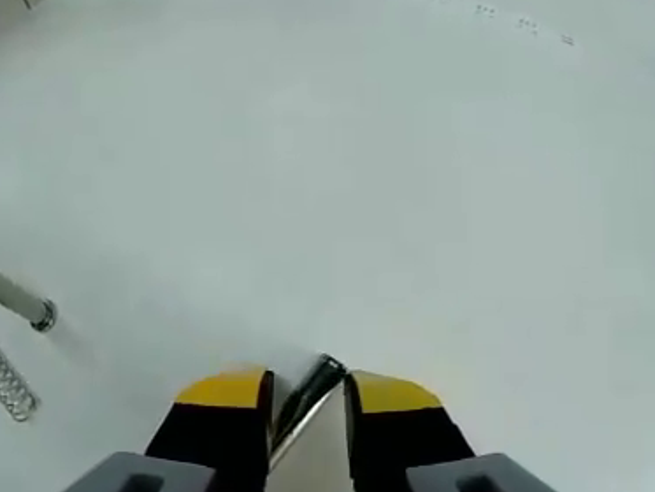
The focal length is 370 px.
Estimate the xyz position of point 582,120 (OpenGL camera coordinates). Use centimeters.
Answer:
(19.7, 9.0, -22.2)

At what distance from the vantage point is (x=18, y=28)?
12.53 inches

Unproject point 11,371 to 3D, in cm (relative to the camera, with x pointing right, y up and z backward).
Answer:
(-14.7, -6.4, -12.1)

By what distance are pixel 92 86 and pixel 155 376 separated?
0.239m

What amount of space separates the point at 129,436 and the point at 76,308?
0.217 ft

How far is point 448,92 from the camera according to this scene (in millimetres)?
226

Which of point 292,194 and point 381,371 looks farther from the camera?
point 292,194

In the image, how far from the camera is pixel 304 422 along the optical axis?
122 millimetres

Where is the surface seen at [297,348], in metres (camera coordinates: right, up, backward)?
(-0.011, -0.040, -0.140)

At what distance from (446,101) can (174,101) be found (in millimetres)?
180

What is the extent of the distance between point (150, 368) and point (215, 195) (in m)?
0.089

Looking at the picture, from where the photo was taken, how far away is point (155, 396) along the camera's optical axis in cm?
12.6

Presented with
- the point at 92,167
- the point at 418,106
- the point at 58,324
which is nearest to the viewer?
the point at 58,324

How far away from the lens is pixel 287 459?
0.117 m

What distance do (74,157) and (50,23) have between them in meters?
0.319

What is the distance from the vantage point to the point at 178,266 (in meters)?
0.156

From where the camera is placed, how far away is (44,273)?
150 mm

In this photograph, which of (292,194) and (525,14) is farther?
(525,14)

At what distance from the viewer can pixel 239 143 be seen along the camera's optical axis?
0.646 ft

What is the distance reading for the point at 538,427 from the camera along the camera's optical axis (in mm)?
121

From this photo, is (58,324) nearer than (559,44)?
Yes

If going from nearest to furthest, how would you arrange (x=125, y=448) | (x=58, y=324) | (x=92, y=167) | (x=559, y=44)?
(x=125, y=448) → (x=58, y=324) → (x=92, y=167) → (x=559, y=44)

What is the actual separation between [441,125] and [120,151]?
0.195m
